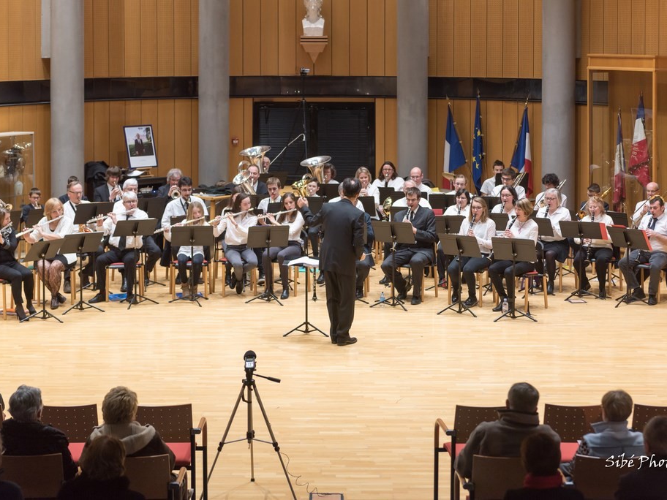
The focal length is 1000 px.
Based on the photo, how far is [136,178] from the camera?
1757 cm

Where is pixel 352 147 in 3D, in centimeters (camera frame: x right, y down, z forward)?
(37, -204, 1986)

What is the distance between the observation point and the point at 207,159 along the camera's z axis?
18.7 m

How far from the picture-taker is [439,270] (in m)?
13.6

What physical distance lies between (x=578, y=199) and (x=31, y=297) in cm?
914

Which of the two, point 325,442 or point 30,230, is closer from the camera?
point 325,442

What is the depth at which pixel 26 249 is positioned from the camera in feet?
51.5

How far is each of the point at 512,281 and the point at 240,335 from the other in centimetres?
329

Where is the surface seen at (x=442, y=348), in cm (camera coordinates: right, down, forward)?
(114, 102, 1043)

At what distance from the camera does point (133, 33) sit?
18.8 meters

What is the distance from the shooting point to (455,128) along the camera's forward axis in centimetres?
1859

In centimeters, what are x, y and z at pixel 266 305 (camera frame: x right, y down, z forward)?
(-84, 70, 1251)

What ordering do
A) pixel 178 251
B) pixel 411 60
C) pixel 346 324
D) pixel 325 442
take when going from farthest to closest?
pixel 411 60 > pixel 178 251 > pixel 346 324 > pixel 325 442

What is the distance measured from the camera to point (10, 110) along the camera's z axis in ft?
53.1

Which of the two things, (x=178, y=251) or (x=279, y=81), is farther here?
(x=279, y=81)

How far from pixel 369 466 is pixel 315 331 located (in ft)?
13.7

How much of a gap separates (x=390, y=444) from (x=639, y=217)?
6468mm

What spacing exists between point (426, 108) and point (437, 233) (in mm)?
6249

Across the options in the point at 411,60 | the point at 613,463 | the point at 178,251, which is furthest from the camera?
the point at 411,60

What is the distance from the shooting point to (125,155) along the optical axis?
18767 mm

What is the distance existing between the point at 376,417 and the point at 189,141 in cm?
1242

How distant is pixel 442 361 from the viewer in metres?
9.91

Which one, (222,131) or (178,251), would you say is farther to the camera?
(222,131)
